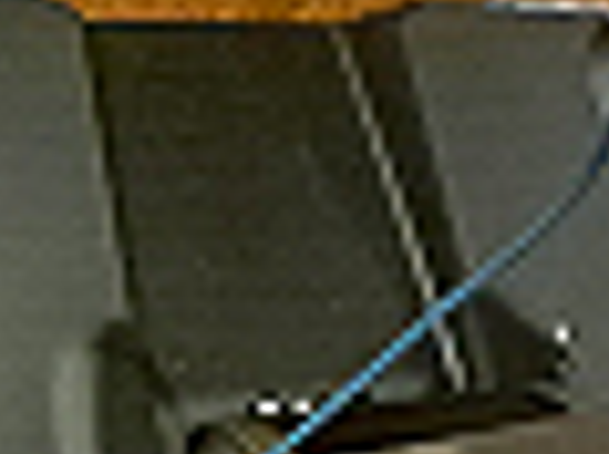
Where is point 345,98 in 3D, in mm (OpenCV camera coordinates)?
(22, -76, 583)

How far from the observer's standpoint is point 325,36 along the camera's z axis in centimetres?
59.7

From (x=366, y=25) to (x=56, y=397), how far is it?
31.1 cm

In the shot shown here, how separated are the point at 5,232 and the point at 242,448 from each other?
15.1 cm

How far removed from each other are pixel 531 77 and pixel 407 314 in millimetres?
173

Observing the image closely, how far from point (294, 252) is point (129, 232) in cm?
9.5

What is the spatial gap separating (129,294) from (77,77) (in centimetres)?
11.6

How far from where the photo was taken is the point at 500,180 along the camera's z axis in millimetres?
567

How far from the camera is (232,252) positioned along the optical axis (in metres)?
0.506

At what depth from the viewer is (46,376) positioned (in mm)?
404

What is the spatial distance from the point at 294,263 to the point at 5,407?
0.617ft

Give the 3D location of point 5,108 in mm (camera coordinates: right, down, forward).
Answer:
(-147, -59, 450)

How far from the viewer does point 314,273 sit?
52.4cm

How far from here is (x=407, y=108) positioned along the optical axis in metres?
0.568

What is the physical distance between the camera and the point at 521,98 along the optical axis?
1.964 ft

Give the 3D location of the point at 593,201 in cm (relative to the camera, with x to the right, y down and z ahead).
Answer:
(16.5, -1.3, 59.1)

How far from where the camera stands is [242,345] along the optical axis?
0.482 meters

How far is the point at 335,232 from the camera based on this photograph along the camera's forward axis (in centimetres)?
54.1
